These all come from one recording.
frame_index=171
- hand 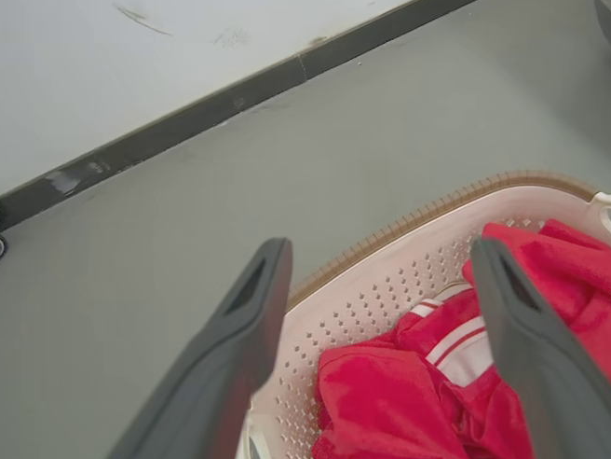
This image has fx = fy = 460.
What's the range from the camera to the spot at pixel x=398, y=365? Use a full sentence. Looking through the camera, the spot at pixel x=398, y=365 is about 14 in away.
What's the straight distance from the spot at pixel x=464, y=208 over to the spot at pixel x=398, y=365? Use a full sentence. The segment joining the spot at pixel x=464, y=208 and the spot at pixel x=398, y=365 has a length of 5 in.
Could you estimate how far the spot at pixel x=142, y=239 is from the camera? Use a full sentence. The camera depth at the spot at pixel x=142, y=239 is 24 in.
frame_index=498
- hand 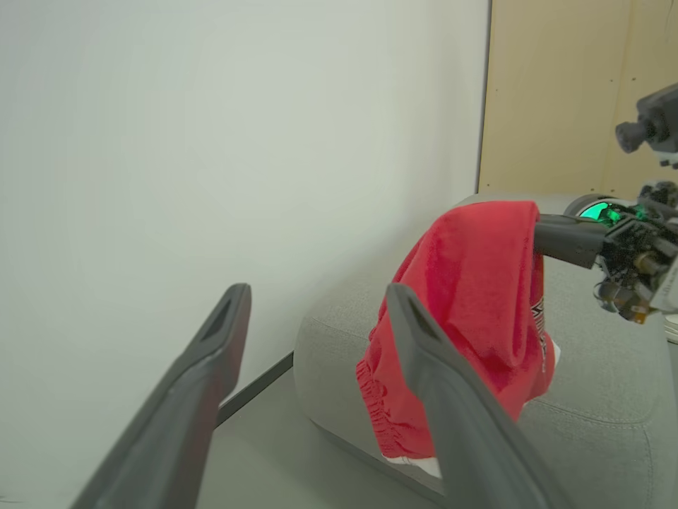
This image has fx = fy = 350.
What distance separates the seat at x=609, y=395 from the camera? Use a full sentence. The seat at x=609, y=395 has a depth from the camera of 16 in.
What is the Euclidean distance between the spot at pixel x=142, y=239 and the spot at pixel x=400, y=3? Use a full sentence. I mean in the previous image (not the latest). The distance separating the spot at pixel x=142, y=239 and the spot at pixel x=400, y=3 is roughly 19 in.
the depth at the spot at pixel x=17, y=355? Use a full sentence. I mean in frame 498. The camera is separated from the spot at pixel x=17, y=355 by 20 in.
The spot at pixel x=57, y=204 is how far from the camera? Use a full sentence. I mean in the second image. Looking through the camera, the spot at pixel x=57, y=204 is about 21 in away.
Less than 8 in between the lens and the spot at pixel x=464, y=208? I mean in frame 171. No.
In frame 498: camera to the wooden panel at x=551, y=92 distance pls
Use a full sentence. The camera sees the wooden panel at x=551, y=92 at a depth of 70 in.
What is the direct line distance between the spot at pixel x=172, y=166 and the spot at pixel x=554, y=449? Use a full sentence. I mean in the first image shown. Going straight from the spot at pixel x=172, y=166 to the spot at pixel x=554, y=449 covers 26 in.
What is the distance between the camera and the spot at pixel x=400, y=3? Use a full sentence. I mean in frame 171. The depth of the spot at pixel x=400, y=3 is 26 in.
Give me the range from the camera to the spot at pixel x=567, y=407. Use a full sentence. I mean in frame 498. The spot at pixel x=567, y=407 lies at roughly 16 in from the camera.
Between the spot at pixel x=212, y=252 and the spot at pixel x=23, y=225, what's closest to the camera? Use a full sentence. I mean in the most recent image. Of the spot at pixel x=212, y=252 and the spot at pixel x=23, y=225, the one in front from the camera's view is the spot at pixel x=23, y=225.
